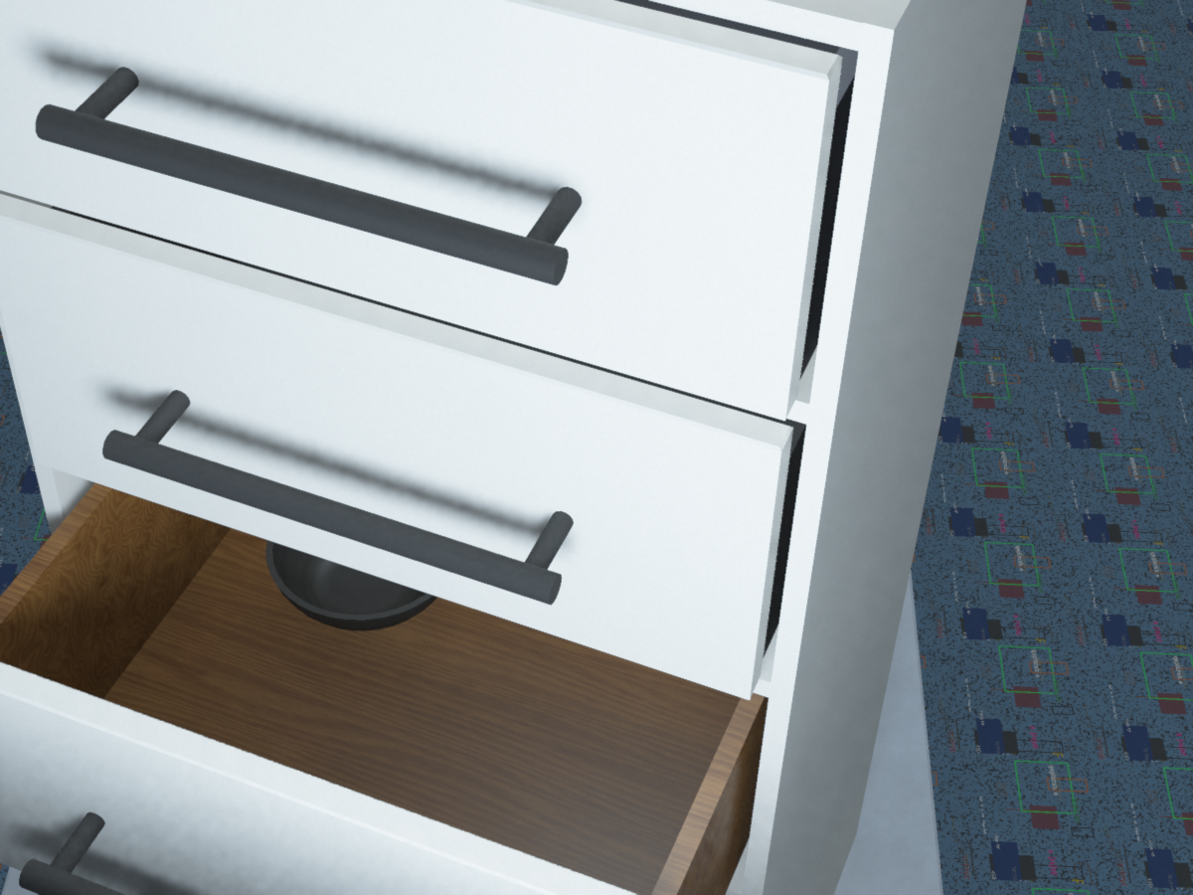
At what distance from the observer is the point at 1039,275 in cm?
290.1

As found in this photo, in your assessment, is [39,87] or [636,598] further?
[636,598]

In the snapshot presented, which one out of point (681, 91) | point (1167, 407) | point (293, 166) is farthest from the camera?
point (1167, 407)

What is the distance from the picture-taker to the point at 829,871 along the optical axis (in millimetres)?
1061

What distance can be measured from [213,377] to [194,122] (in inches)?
4.33

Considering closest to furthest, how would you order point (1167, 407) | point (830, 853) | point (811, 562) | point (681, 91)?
point (681, 91), point (811, 562), point (830, 853), point (1167, 407)

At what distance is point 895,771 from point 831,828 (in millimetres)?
203

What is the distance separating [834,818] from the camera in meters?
1.000

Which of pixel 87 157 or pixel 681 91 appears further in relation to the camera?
pixel 87 157

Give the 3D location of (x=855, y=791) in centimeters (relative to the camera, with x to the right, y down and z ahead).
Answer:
(13.9, 18.4, 106.9)

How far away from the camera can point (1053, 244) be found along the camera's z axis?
2.955m

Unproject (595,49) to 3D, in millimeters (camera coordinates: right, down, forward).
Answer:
(0, -108, 540)

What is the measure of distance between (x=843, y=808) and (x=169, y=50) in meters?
0.588

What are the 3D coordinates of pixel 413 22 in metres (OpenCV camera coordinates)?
(-0.051, -0.119, 0.559)

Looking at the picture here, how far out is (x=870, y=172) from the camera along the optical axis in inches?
21.51

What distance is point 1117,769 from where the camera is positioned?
89.44 inches

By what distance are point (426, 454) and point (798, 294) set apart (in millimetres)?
167

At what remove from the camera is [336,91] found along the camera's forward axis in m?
0.587

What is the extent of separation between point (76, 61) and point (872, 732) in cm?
60.5

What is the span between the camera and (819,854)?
97.9 cm

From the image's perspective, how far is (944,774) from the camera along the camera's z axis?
226.0 cm

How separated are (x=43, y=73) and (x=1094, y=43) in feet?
9.679

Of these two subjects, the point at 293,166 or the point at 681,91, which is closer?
the point at 681,91
